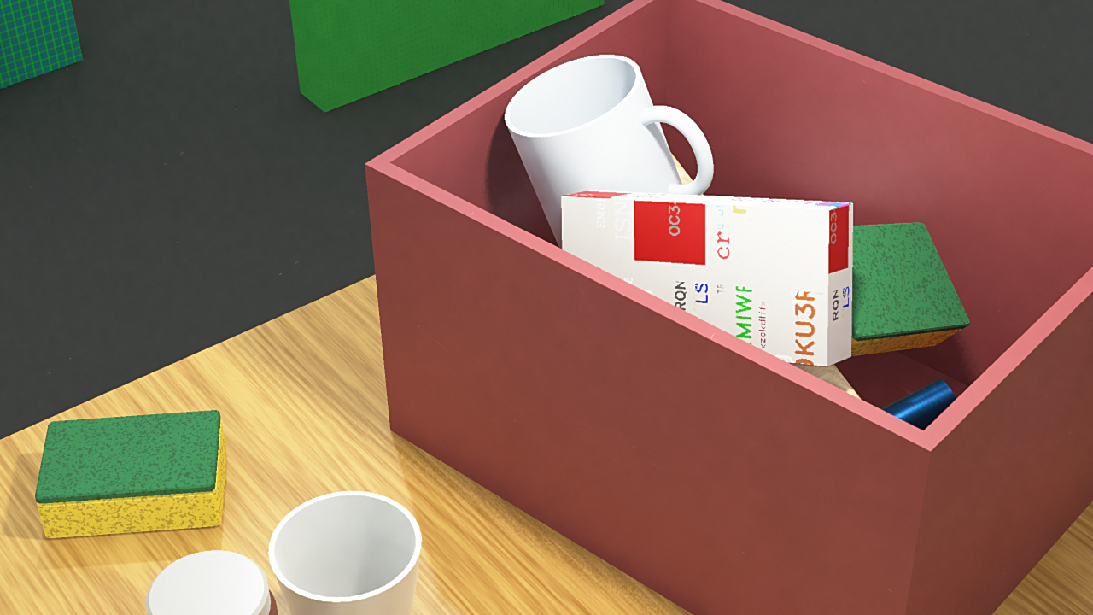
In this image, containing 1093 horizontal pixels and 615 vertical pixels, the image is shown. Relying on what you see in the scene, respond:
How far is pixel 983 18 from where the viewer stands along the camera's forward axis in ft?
10.782

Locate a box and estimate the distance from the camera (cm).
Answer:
(729, 263), 105.6 cm

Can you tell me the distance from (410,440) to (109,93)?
6.756 ft

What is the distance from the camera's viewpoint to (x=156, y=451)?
1.184 m

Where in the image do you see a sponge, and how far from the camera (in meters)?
[132,474], 1.168 meters

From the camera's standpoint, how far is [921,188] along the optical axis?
1.214m

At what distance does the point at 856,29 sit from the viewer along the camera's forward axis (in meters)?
3.263

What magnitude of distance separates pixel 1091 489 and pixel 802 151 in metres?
0.300

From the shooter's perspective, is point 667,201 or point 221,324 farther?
point 221,324

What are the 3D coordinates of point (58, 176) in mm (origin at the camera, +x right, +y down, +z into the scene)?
(-787, -211, 2943)

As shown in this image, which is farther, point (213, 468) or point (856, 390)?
point (856, 390)

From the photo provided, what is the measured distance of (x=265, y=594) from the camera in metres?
0.947

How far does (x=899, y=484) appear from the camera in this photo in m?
0.935

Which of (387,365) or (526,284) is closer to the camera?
(526,284)

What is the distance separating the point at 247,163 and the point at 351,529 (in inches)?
76.37

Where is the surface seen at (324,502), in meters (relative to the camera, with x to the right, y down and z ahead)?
(-0.132, 0.115, 1.080)

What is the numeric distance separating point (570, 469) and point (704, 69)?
1.084 ft

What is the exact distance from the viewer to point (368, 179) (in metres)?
1.121

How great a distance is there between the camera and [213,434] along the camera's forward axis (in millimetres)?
1196
